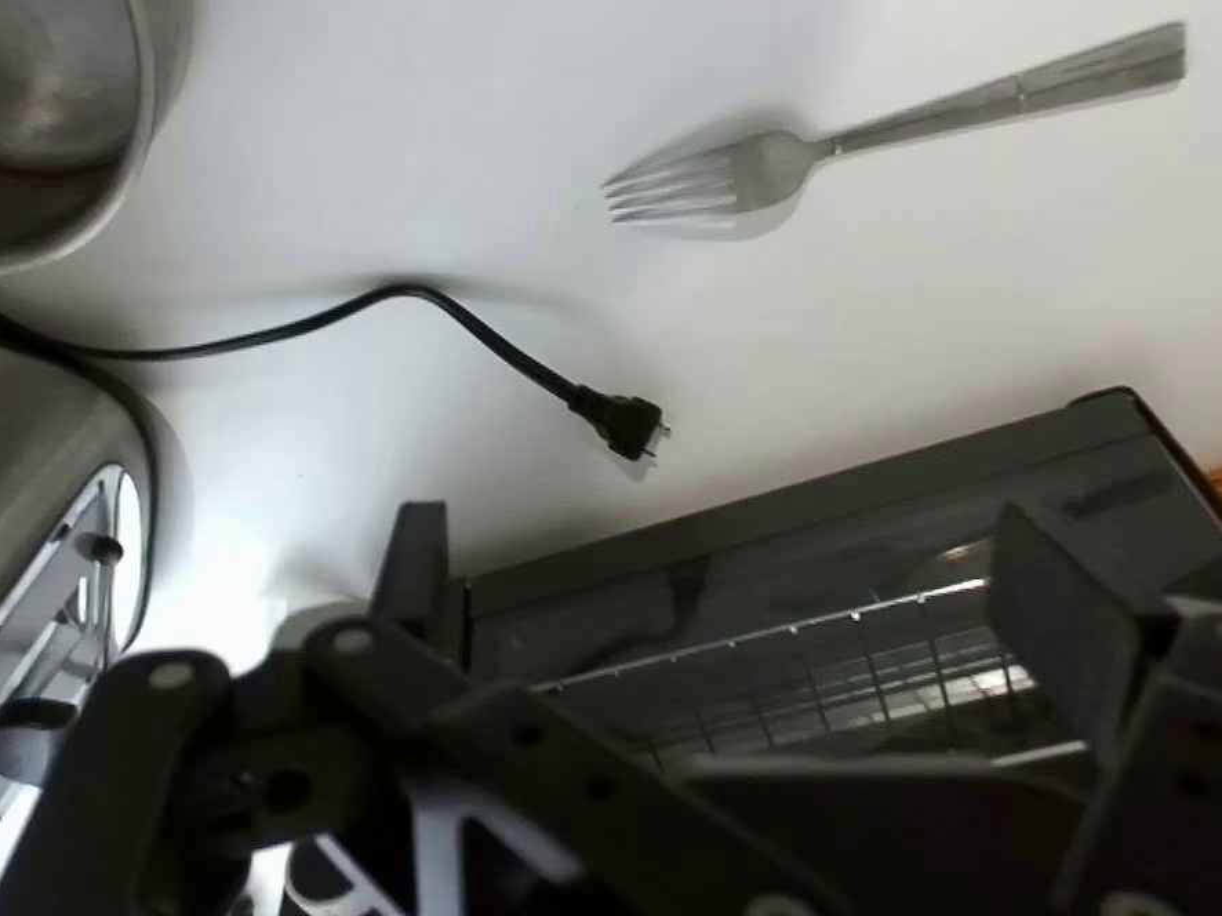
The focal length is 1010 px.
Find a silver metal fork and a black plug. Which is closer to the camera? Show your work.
Silver metal fork: pixel (857, 141), depth: about 38.2 cm
Black plug: pixel (624, 424), depth: about 44.2 cm
Comparison: 38.2 < 44.2
Answer: silver metal fork
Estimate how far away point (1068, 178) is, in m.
0.388
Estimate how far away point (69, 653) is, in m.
0.413
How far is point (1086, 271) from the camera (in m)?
0.409
